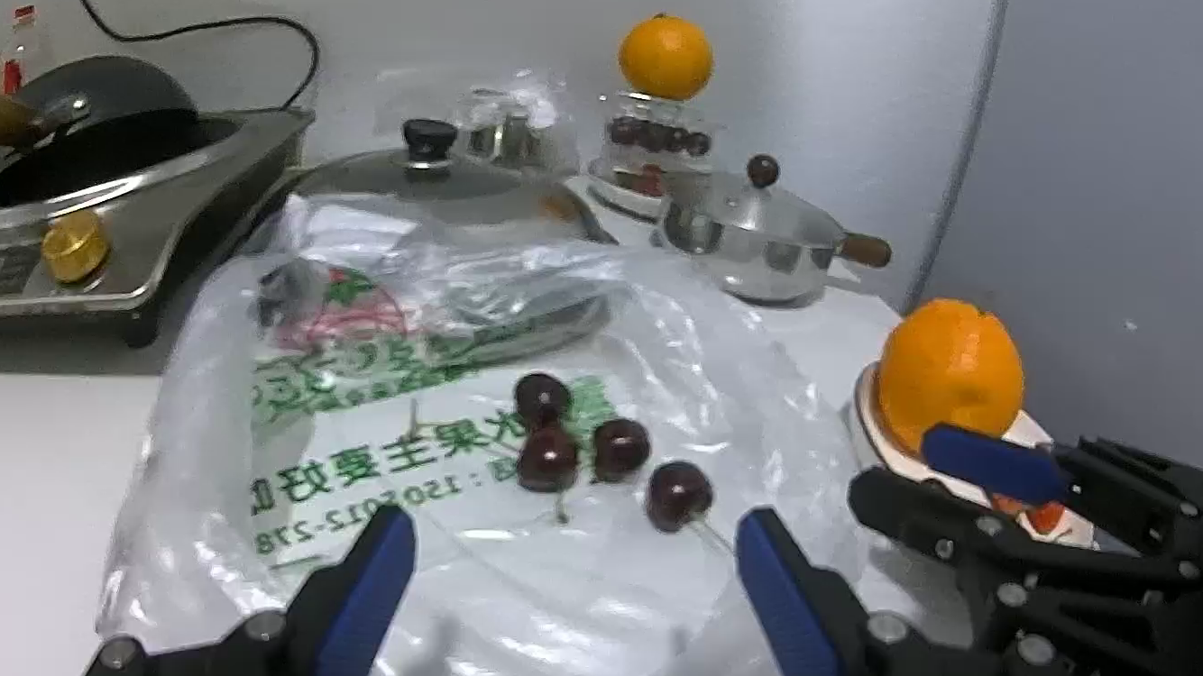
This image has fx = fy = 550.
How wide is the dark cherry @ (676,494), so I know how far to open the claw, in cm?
2.9 centimetres
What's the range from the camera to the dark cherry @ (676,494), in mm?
222 millimetres
